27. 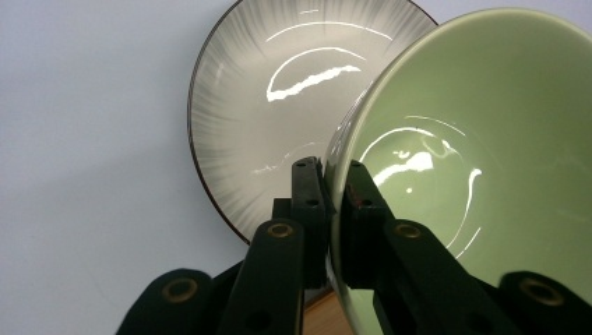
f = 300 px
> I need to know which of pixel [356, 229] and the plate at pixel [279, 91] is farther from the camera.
From the camera's viewpoint, the farther of pixel [356, 229] and the plate at pixel [279, 91] is the plate at pixel [279, 91].
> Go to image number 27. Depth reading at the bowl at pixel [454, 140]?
Measured from the camera, the bowl at pixel [454, 140] is 6.7 inches away.
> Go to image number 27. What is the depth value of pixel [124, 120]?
The estimated depth of pixel [124, 120] from the camera is 6.8 inches.
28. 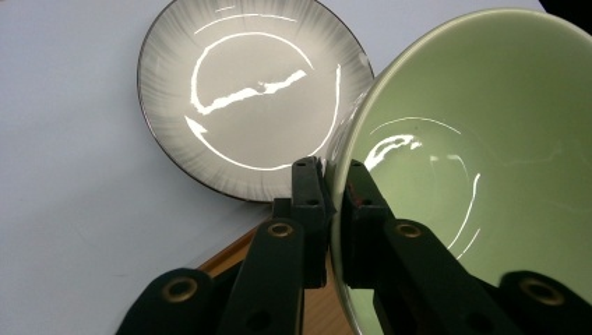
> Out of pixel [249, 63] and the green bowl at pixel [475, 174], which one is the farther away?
Ranking pixel [249, 63] and the green bowl at pixel [475, 174] by depth, the farther comes out as pixel [249, 63].
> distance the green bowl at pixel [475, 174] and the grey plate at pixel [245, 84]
The straight-line distance between the green bowl at pixel [475, 174] and the grey plate at pixel [245, 84] is 7.0 inches.
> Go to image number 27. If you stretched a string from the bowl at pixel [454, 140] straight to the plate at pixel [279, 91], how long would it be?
The estimated distance from the plate at pixel [279, 91] to the bowl at pixel [454, 140] is 4.2 inches.
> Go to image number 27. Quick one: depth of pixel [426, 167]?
The distance from the camera to pixel [426, 167] comes out to 6.7 inches.
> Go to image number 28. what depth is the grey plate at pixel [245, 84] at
The range from the camera to the grey plate at pixel [245, 84] is 9.7 inches.
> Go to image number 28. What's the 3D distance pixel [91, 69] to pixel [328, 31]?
The straight-line distance between pixel [91, 69] and pixel [328, 31] is 7.5 inches.
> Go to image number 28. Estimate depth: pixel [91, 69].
The camera is separated from pixel [91, 69] by 8.8 inches.
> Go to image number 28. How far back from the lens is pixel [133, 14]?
Measured from the camera, pixel [133, 14] is 9.5 inches away.
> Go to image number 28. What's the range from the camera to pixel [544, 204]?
The estimated depth of pixel [544, 204] from the camera is 6.5 inches.
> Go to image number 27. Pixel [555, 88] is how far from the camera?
In camera coordinates, pixel [555, 88] has a depth of 5.1 inches.
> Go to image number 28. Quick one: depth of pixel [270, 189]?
Pixel [270, 189] sits 8.9 inches from the camera.
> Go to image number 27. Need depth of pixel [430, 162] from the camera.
Judging by eye, pixel [430, 162] is 6.7 inches from the camera.
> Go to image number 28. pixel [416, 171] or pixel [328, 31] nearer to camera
Between pixel [416, 171] and pixel [328, 31], the lens is nearest to pixel [416, 171].
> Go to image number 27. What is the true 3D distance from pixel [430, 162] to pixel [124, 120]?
A string stretched from pixel [430, 162] to pixel [124, 120] would measure 6.9 inches.
